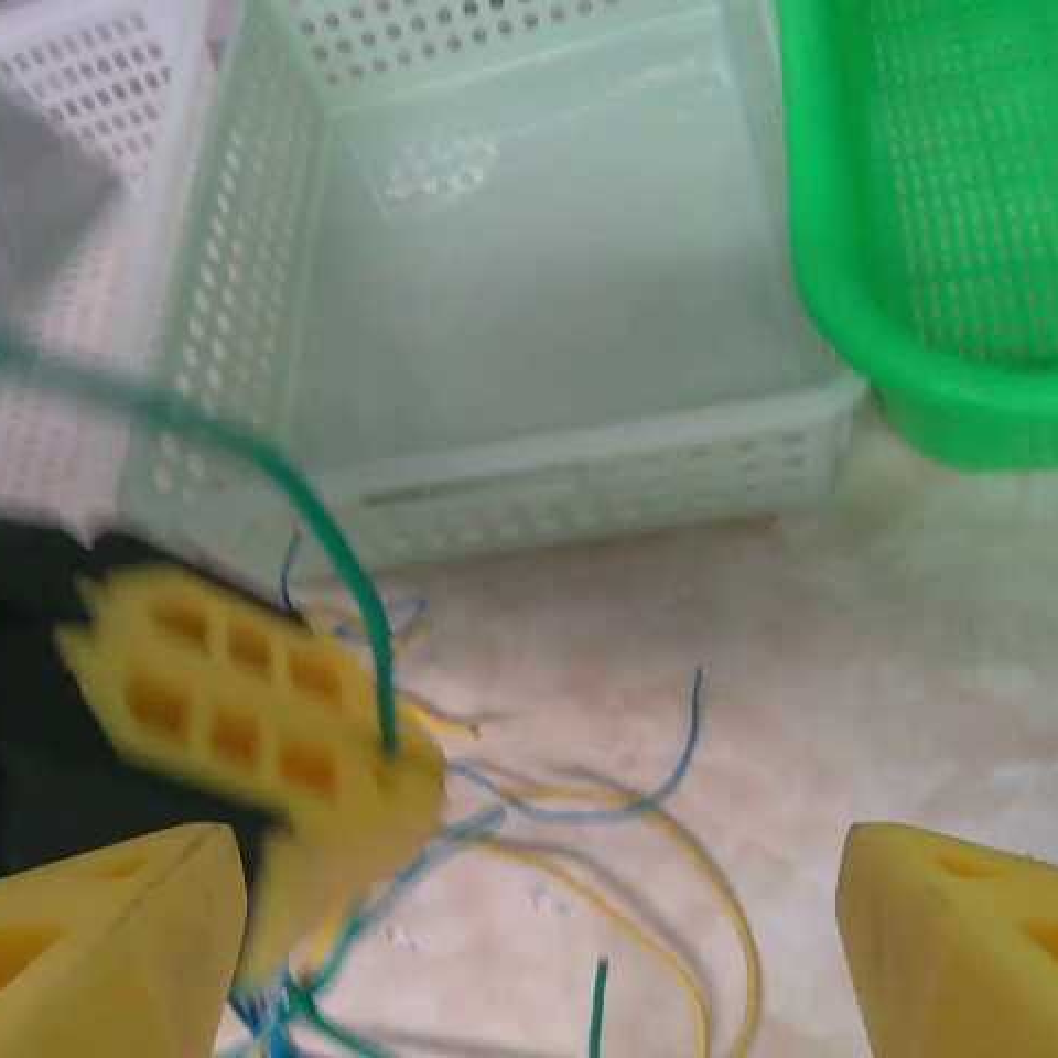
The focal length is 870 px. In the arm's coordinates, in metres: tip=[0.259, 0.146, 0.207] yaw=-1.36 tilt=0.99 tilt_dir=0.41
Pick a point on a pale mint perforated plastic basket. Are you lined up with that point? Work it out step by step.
Pale mint perforated plastic basket: pixel (483, 270)
Spot straight below the gripper: (724, 965)
Offset right in the image ≈ -0.081 m
Offset up in the image ≈ 0.303 m
Image right, in the arm's axes = (cos(yaw), sin(yaw)) = (cos(-1.36), sin(-1.36)) = (0.209, -0.978)
Image up, in the arm's axes = (-sin(yaw), cos(yaw)) = (0.978, 0.209)
Move = offset right × image right + offset up × image up = -0.081 × (0.209, -0.978) + 0.303 × (0.978, 0.209) = (0.279, 0.143) m
Target = tip + move = (0.259, 0.146) + (0.279, 0.143) = (0.538, 0.289) m
Length of the move = √(0.279² + 0.143²) = 0.314 m
Lined up (within 0.02 m)? 0.314 ≥ 0.02, so no
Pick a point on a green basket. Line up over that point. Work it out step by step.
Green basket: pixel (1017, 166)
Spot straight below the gripper: (724, 965)
Offset right in the image ≈ 0.154 m
Offset up in the image ≈ 0.296 m
Image right, in the arm's axes = (cos(yaw), sin(yaw)) = (cos(-1.36), sin(-1.36)) = (0.209, -0.978)
Image up, in the arm's axes = (-sin(yaw), cos(yaw)) = (0.978, 0.209)
Move = offset right × image right + offset up × image up = 0.154 × (0.209, -0.978) + 0.296 × (0.978, 0.209) = (0.322, -0.089) m
Target = tip + move = (0.259, 0.146) + (0.322, -0.089) = (0.581, 0.057) m
Length of the move = √(0.322² + (-0.089)²) = 0.334 m
Lined up before the move (within 0.02 m)? 0.334 ≥ 0.02, so no
